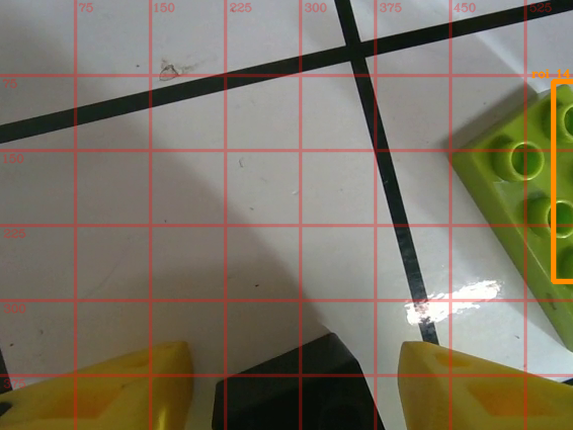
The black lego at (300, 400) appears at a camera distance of 7.8 cm.
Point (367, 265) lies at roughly 9.9 cm from the camera.
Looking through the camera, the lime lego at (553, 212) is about 9.5 cm away.
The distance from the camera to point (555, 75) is 10.6 cm.
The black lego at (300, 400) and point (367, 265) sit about 3.6 cm from each other.
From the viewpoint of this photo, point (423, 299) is 10.1 cm away.
